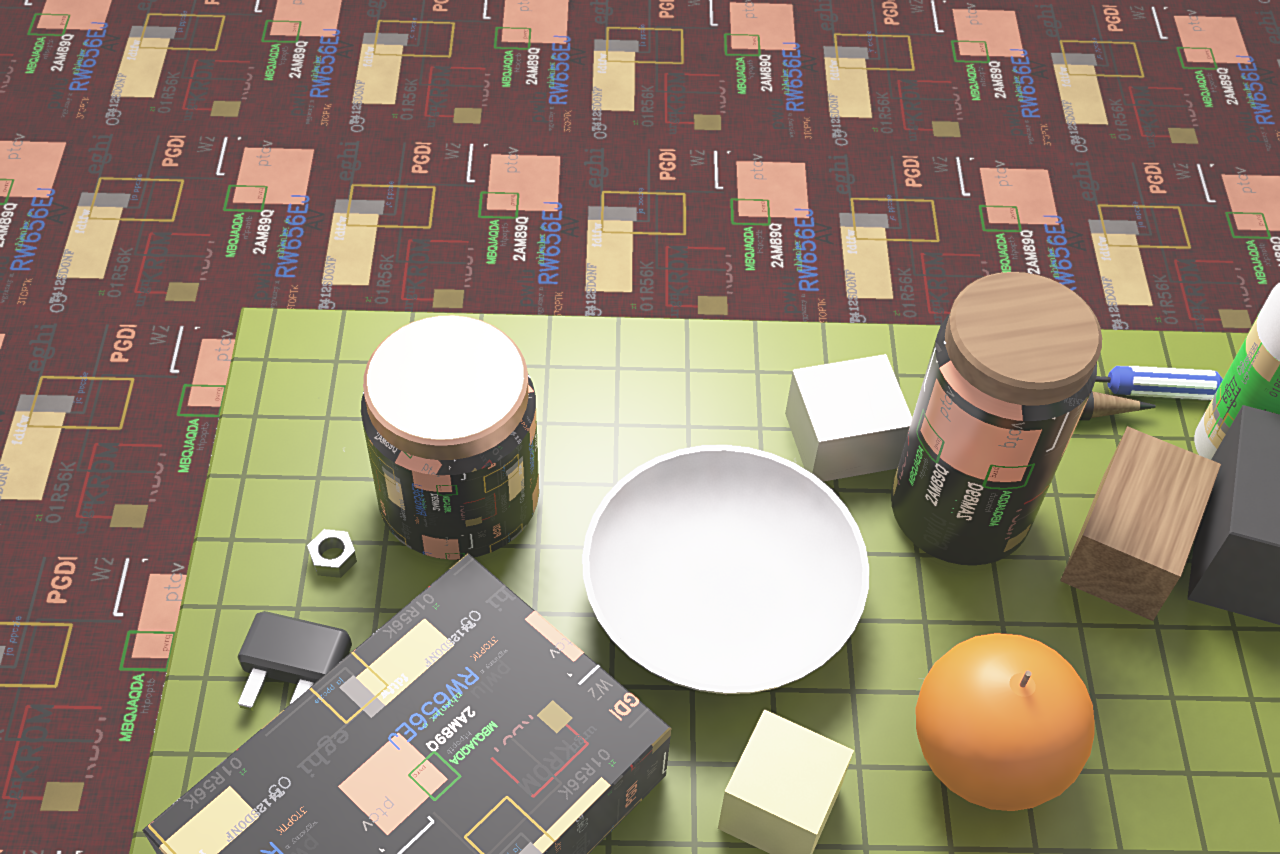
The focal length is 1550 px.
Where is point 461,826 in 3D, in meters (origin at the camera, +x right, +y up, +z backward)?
(-0.070, -0.156, -0.605)

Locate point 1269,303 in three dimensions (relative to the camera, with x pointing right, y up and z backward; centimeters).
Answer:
(28.7, 5.6, -70.4)

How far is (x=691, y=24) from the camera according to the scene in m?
2.08

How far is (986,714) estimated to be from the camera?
62.5 centimetres

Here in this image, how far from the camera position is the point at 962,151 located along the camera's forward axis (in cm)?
195.8

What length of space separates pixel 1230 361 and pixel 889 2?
141.6cm

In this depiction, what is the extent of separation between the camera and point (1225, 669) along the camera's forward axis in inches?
28.04

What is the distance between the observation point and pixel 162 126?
1.94 metres

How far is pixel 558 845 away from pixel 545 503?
0.19 m

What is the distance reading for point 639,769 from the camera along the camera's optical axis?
63.3 centimetres

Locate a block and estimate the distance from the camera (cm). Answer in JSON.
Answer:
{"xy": [1141, 524], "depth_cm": 70.8}

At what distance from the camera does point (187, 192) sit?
187.4 cm

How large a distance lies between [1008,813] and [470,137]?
143.2 centimetres

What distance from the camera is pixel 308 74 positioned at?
2003mm

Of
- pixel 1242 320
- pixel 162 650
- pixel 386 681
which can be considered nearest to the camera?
pixel 386 681

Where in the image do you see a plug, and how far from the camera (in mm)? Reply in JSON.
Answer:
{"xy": [288, 653], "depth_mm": 685}

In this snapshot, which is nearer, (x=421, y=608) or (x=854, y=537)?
(x=421, y=608)

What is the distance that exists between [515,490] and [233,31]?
1.53 meters

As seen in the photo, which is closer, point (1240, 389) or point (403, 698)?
point (403, 698)
